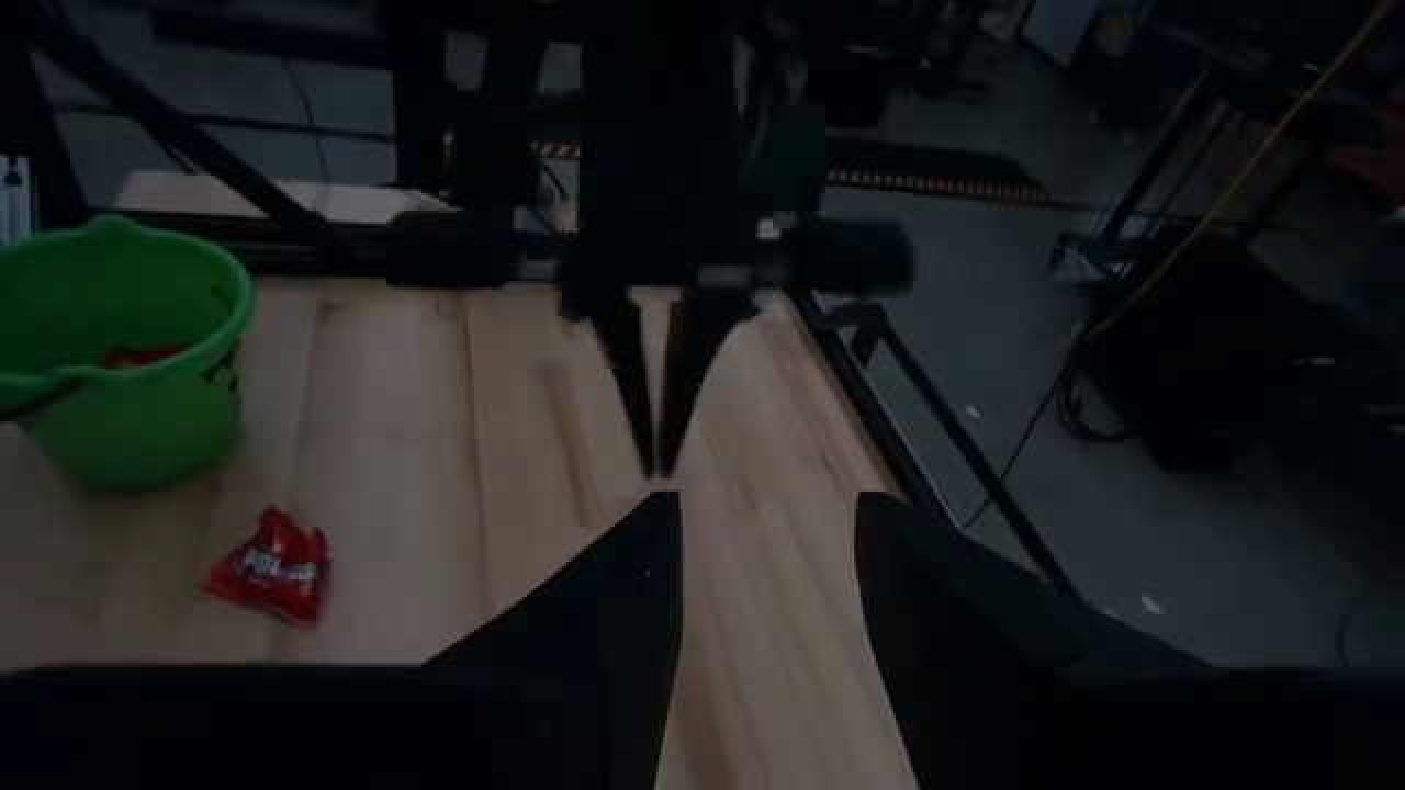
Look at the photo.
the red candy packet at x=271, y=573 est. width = 6.5 cm
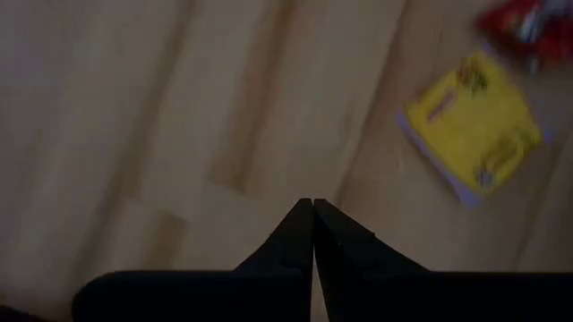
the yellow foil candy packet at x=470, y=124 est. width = 7.6 cm
